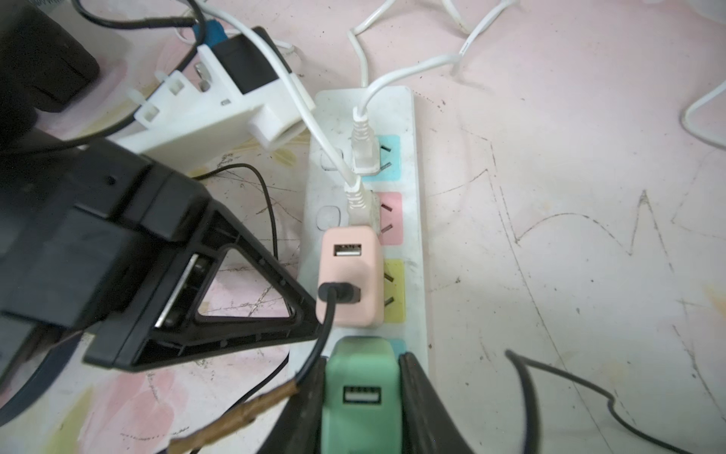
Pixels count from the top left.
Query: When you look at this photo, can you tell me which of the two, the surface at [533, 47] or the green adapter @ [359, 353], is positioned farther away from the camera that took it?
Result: In terms of distance to the camera, between the surface at [533, 47] and the green adapter @ [359, 353] the larger belongs to the surface at [533, 47].
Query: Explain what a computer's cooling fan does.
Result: It moves air through the computer to carry heat away from its parts.
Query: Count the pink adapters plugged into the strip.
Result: One
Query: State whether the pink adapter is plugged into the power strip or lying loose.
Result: The pink adapter is plugged into the power strip.
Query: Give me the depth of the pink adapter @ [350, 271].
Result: From the viewpoint of this photo, the pink adapter @ [350, 271] is 11.0 cm away.
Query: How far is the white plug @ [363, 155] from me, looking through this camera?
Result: In camera coordinates, the white plug @ [363, 155] has a depth of 16.4 cm.
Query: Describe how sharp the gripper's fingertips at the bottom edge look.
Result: Somewhat blurry
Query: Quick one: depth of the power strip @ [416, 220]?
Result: The distance from the camera to the power strip @ [416, 220] is 16.3 cm.
